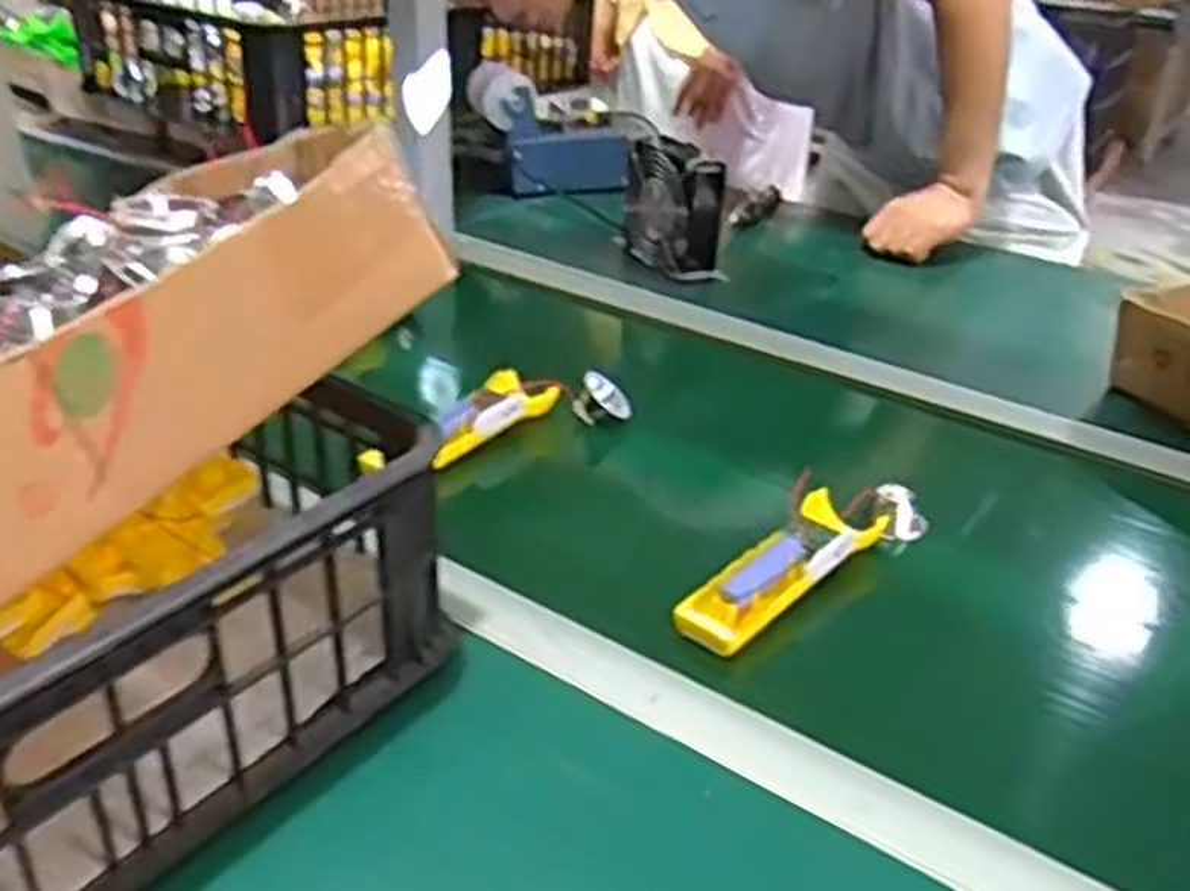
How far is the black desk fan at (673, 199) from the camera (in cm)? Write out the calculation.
Endpoints: (675, 139), (675, 280)
Actual size ≈ 14.3 cm
Apparent size = 280 - 139 = 141 px
Focal length ≈ 1140 px
Distance from the camera = focal length × actual size / apparent size = 1140 × 14.3 / 141 = 115.6 cm
